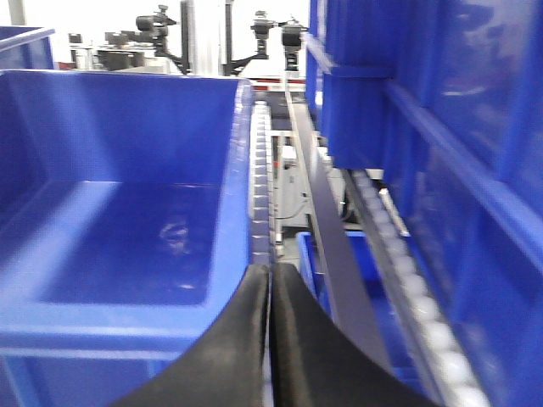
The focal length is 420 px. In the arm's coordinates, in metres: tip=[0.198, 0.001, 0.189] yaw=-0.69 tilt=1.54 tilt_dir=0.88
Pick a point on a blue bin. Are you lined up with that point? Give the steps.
Blue bin: pixel (125, 248)
Going straight down, the gripper lands: below the picture
Error right in the picture ≈ -0.171 m
Error up in the picture ≈ 0.349 m
Picture right, in the arm's axes = (cos(yaw), sin(yaw)) = (cos(-0.69), sin(-0.69)) = (0.771, -0.637)
Picture up, in the arm's axes = (-sin(yaw), cos(yaw)) = (0.637, 0.771)
Move = error right × picture right + error up × picture up = -0.171 × (0.771, -0.637) + 0.349 × (0.637, 0.771) = (0.090, 0.378) m
Target = tip + move = (0.198, 0.001) + (0.090, 0.378) = (0.288, 0.379) m
Length of the move = √(0.090² + 0.378²) = 0.389 m
Lined up (within 0.02 m)? 0.389 ≥ 0.02, so no
